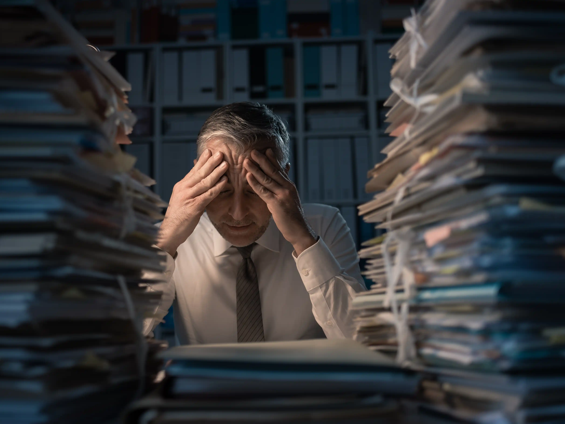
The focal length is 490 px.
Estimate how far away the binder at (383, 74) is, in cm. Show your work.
Edge pixels: (383, 43), (384, 98)
Real size: about 35.6 cm
Apparent size = sqrt((384 - 383)^2 + (98 - 43)^2) = 55 px
Depth = focal length * real size / apparent size = 490 * 35.6 / 55 = 317.2 cm
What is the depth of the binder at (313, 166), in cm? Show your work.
Edge pixels: (313, 139), (314, 202)
Real size: about 39.4 cm
Apparent size = sqrt((314 - 313)^2 + (202 - 139)^2) = 63 px
Depth = focal length * real size / apparent size = 490 * 39.4 / 63 = 306.4 cm
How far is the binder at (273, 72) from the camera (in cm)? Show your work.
Edge pixels: (274, 47), (274, 97)
Real size: about 32.8 cm
Apparent size = 97 - 47 = 50 px
Depth = focal length * real size / apparent size = 490 * 32.8 / 50 = 321.4 cm
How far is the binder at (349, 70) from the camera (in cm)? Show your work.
Edge pixels: (348, 44), (348, 96)
Real size: about 33.3 cm
Apparent size = 96 - 44 = 52 px
Depth = focal length * real size / apparent size = 490 * 33.3 / 52 = 313.8 cm
